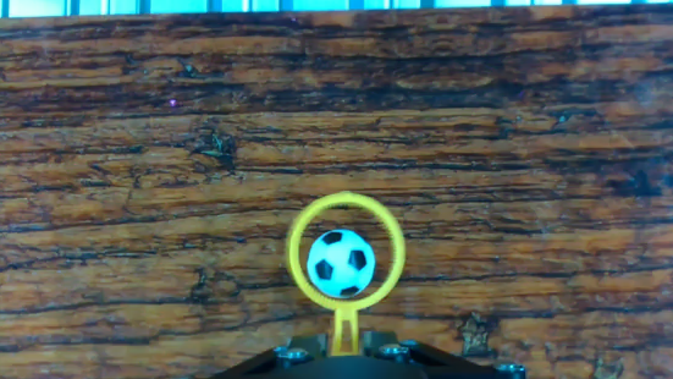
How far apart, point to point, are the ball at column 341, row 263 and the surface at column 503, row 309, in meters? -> Estimated: 0.101m.
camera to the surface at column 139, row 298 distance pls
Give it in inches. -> The surface at column 139, row 298 sits about 12.2in away.
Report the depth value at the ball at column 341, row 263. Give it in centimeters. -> Close to 27.3cm.
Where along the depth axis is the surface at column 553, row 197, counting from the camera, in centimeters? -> 30.6cm.
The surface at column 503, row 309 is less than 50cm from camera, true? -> yep
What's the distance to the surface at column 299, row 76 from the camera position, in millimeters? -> Looks like 312mm.
